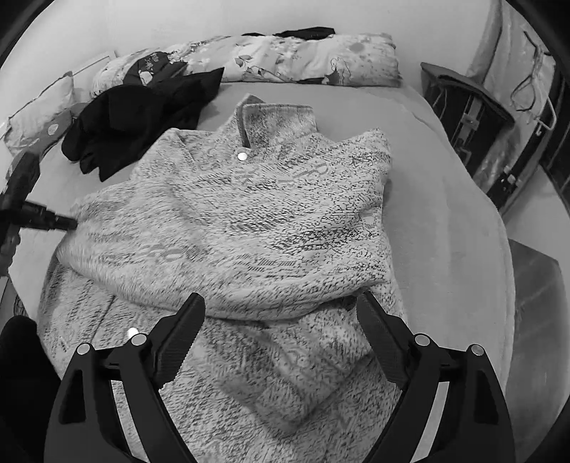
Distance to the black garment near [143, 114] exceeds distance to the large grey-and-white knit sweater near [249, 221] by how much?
The black garment near [143, 114] is farther by 0.152 m.
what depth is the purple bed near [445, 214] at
I'd say 0.254 m.
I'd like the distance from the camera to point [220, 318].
It's 0.195 m away.
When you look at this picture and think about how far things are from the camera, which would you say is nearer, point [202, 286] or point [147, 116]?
That would be point [202, 286].
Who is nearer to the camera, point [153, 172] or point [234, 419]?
Point [234, 419], I think.
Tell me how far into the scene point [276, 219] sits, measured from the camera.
0.227 m or so.
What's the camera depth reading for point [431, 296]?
Depth: 0.188 m.
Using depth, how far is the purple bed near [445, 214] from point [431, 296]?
It comes to 0.144 m.
